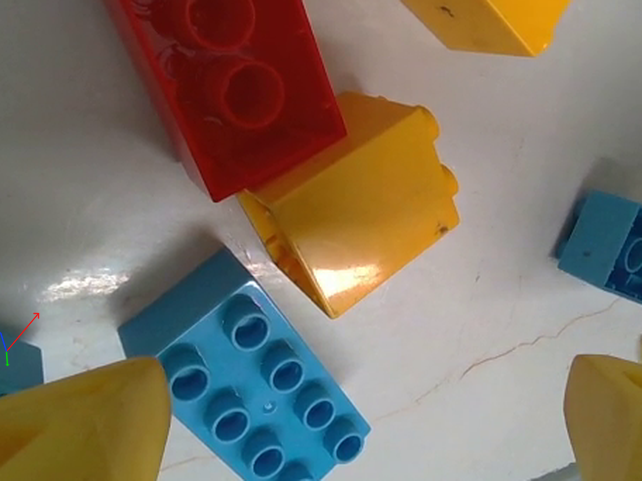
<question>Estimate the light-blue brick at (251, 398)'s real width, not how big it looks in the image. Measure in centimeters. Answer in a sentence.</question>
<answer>The real width of the light-blue brick at (251, 398) is roughly 3.1 cm.</answer>
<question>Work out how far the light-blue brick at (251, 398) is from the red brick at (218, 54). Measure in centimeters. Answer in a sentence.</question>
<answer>Going straight from the light-blue brick at (251, 398) to the red brick at (218, 54) covers 7.8 cm.</answer>
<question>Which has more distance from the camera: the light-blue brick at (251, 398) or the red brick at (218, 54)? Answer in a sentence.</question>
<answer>Given the red brick at (218, 54) and the light-blue brick at (251, 398), the farther one from the lens is the light-blue brick.</answer>
